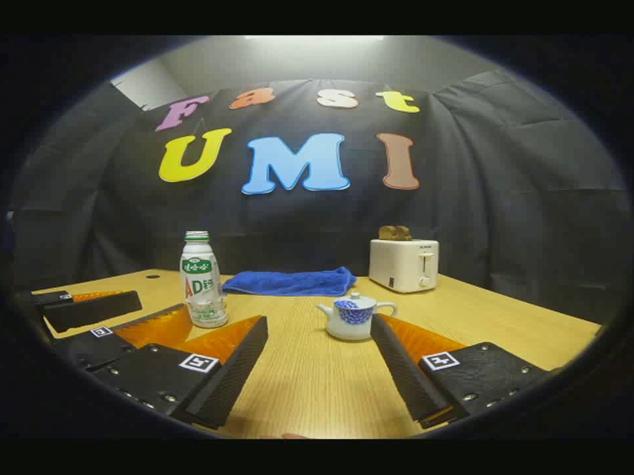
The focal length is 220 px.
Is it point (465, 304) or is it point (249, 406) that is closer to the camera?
point (249, 406)

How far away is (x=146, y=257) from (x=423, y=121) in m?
1.356

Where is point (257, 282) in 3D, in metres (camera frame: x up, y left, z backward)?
(-0.127, 0.152, -0.529)

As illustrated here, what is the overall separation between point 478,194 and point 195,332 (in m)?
0.923

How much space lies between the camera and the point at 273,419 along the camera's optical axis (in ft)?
0.357

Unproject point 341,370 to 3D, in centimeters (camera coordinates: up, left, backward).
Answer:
(-16.1, -3.1, -19.3)

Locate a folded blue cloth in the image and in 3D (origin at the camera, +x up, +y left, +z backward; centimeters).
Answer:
(291, 282), at (-12.9, 6.3, -53.8)

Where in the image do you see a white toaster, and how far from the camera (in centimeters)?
(403,265), 48.7 centimeters

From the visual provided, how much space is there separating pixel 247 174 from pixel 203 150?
243mm

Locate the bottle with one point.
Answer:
(199, 280)

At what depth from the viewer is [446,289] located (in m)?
0.498

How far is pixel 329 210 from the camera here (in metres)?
0.702

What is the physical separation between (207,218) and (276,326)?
0.547 m

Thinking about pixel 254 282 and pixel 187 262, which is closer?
pixel 187 262

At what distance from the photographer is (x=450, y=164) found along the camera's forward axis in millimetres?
693

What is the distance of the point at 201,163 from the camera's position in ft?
2.272

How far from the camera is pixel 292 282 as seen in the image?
539 millimetres

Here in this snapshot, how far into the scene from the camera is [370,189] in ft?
2.323

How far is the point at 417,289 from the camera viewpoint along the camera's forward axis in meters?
0.481

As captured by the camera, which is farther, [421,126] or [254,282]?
[421,126]

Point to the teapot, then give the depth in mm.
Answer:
(352, 316), 263 mm
